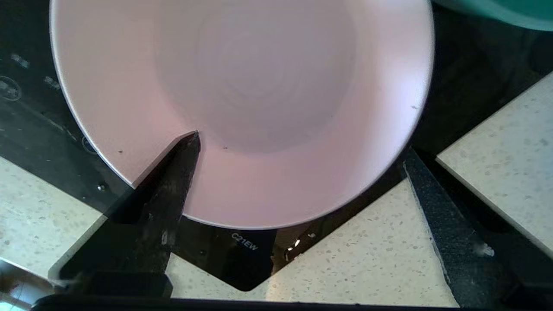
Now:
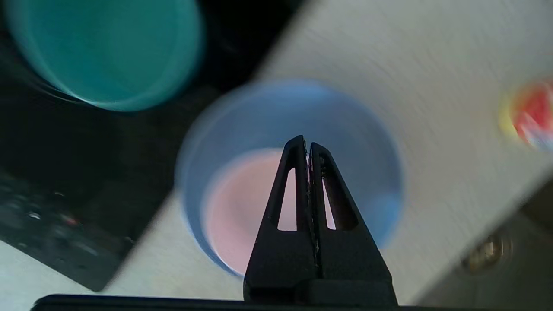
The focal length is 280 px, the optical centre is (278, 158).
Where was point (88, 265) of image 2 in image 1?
[232, 250]
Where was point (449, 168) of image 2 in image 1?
out of view
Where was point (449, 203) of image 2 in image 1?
out of view
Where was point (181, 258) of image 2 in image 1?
[364, 249]
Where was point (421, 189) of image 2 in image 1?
out of view
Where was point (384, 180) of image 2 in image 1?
out of view
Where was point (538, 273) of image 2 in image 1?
out of view
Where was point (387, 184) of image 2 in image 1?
out of view
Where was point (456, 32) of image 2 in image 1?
out of view
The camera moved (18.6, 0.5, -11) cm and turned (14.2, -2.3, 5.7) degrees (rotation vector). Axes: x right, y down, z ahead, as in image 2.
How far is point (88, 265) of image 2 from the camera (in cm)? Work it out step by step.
In image 1: (232, 250)
Lens distortion: small
Corrected for the turn = (232, 250) rotated by (-14.2, 2.3, -5.7) degrees = (253, 339)
Shift in x = 253 - 88 = 165 px
Pixels from centre = 253 - 278 = -25 px
Depth = (focal length * move right - pixels from centre * move ahead) / shift = (280 * 18.6 - (-25) * (-11)) / 165 = (5208 - 275) / 165 = 4933 / 165 = 29.9 cm
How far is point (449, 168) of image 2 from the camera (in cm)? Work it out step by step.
In image 1: out of view, so can't triangulate
Estimated depth ~ 27.9 cm
